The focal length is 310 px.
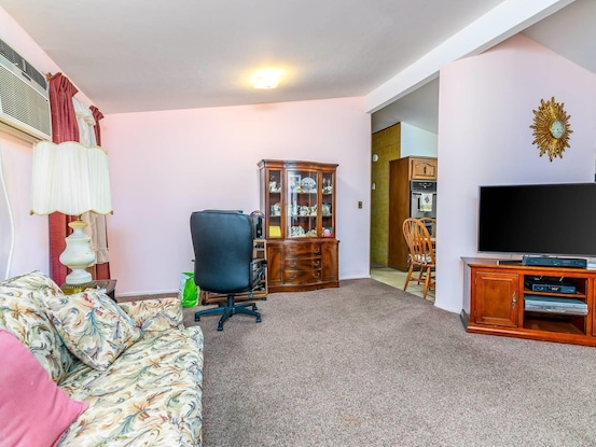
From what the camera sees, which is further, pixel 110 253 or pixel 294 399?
pixel 110 253

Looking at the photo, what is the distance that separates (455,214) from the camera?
10.3ft

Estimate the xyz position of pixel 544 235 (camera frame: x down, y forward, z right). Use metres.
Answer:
(0.10, 2.56, 2.12)

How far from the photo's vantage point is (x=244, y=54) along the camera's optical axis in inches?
110

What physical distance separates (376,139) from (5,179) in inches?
223

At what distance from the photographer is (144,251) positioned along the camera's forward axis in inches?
158

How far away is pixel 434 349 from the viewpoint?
2.34 m

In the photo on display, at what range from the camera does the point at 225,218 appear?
2691 mm

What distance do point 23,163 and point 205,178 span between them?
2197mm

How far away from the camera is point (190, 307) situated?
11.4 ft

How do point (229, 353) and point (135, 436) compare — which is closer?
point (135, 436)

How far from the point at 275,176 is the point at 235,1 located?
215 centimetres

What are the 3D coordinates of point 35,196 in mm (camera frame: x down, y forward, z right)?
(-142, 1655, -1378)

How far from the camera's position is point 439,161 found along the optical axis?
3339mm

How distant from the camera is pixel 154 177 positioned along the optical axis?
399cm

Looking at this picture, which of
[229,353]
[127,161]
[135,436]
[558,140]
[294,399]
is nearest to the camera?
[135,436]

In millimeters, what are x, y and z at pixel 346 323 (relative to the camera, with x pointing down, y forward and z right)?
(952, 2898, 464)

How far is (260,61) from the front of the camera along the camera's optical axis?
299 centimetres

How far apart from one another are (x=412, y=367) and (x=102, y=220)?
10.8 feet

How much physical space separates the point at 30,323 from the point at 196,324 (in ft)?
5.73

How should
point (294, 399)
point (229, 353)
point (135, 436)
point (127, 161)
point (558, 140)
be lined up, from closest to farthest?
point (135, 436)
point (294, 399)
point (229, 353)
point (558, 140)
point (127, 161)

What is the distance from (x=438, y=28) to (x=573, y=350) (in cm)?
296

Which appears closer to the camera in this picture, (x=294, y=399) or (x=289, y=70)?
(x=294, y=399)
